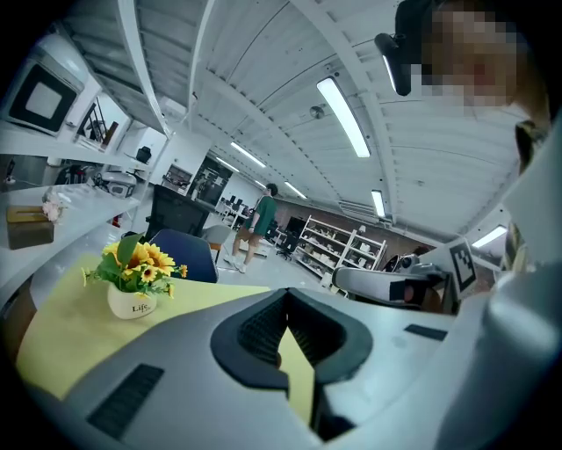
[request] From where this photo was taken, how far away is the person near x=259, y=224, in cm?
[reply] Its depth is about 216.1 cm.
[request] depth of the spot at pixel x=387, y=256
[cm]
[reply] The camera is 324.2 cm from the spot at pixel x=387, y=256.
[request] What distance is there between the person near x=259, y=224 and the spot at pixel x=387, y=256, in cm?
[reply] Looks like 371.4 cm.
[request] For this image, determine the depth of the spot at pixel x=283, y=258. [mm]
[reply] It's 4604 mm away.
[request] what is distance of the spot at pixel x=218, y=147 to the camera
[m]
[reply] About 4.047 m from the camera.
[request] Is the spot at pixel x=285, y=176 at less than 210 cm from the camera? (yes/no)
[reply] no
